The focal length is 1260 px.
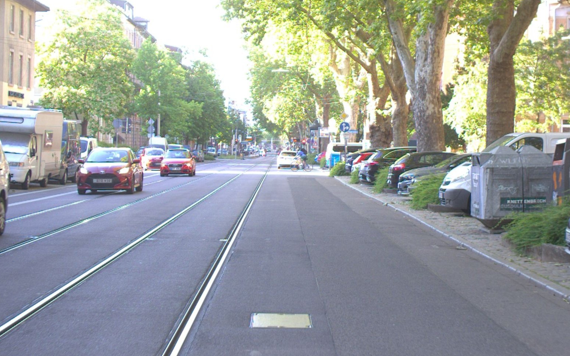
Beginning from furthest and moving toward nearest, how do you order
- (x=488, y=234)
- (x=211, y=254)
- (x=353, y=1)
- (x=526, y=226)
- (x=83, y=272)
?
(x=353, y=1), (x=488, y=234), (x=526, y=226), (x=211, y=254), (x=83, y=272)

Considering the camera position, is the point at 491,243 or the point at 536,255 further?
the point at 491,243

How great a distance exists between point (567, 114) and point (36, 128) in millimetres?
40546

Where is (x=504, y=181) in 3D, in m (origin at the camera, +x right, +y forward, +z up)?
(4.08, 23.30, -0.06)

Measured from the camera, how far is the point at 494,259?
18517 mm

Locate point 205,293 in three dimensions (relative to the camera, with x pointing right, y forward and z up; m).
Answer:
(-0.82, 12.91, -1.18)

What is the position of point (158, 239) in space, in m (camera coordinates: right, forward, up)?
(-2.01, 20.10, -0.97)

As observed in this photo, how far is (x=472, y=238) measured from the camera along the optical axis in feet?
72.3

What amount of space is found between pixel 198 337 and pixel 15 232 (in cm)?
1151

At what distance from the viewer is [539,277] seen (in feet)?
51.9

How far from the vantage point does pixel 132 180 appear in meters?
39.6

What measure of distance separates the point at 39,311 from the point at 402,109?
6070 centimetres

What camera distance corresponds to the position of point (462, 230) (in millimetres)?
24094

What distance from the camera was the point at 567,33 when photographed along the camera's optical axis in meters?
76.9

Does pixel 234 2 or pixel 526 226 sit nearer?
pixel 526 226

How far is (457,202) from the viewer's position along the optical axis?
28.7m

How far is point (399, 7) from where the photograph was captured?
47.8 m

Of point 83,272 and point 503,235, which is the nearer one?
point 83,272

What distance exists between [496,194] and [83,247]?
339 inches

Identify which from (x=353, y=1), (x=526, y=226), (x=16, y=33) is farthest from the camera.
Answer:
(x=16, y=33)

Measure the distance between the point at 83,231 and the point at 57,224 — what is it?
195 centimetres

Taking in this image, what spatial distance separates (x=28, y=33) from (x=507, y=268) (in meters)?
59.5

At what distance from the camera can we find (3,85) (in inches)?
2747
